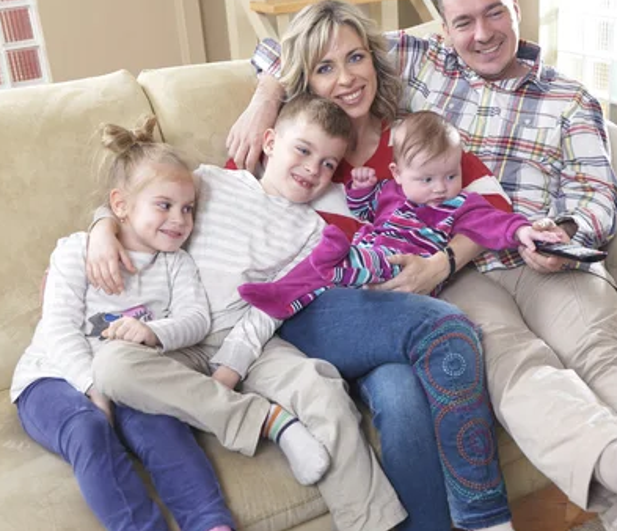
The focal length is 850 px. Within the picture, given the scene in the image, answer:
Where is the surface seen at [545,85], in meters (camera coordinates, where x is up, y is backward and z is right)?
(0.37, -1.81, 0.49)

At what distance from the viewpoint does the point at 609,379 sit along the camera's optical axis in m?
1.46

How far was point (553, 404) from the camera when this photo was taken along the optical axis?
1336 mm

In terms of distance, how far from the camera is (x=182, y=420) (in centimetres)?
139

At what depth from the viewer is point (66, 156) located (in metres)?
1.71

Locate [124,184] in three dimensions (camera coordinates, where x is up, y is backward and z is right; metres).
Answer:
(0.15, -1.61, -0.35)

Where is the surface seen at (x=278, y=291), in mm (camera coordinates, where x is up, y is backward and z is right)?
(-48, -1564, -55)

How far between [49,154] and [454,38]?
2.87 feet

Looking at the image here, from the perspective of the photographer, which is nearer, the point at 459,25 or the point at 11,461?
the point at 11,461

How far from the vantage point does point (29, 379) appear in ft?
4.87

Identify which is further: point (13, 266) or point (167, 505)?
point (13, 266)

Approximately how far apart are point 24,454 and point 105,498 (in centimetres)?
24

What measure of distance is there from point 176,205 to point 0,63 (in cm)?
303

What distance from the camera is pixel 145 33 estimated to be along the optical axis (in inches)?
178

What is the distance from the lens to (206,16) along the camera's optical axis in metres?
4.62

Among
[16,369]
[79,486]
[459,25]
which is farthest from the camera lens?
[459,25]

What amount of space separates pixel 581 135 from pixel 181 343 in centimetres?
91

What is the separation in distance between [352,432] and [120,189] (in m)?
0.65

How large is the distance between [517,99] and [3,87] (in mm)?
3068

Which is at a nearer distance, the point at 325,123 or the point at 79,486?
the point at 79,486

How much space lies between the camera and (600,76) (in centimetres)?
413

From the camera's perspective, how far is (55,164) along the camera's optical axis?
66.8 inches

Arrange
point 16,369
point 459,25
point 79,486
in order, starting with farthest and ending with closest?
point 459,25 → point 16,369 → point 79,486
